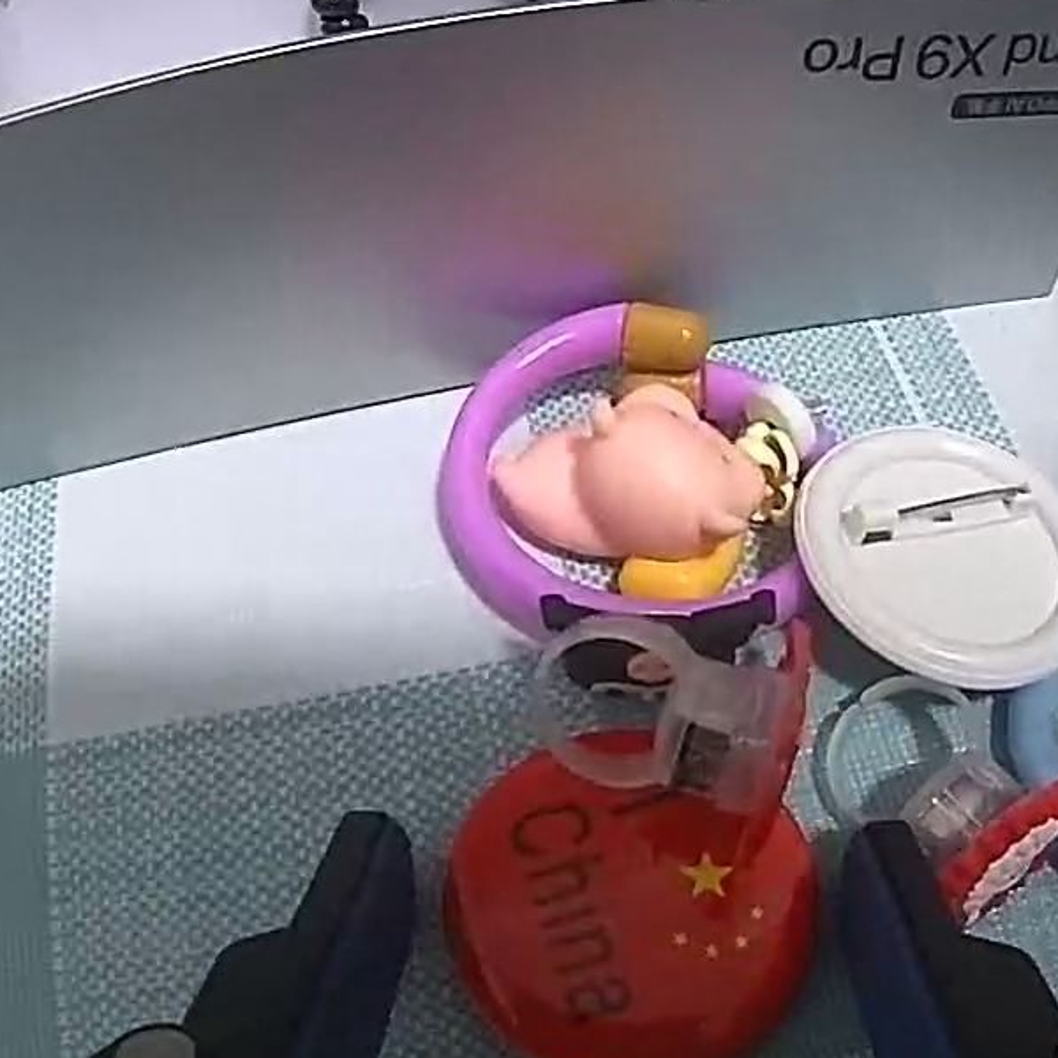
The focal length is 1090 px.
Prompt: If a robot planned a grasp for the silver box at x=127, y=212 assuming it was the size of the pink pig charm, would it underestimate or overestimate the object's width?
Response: underestimate

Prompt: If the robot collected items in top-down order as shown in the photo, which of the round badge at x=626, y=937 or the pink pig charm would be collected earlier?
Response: the pink pig charm

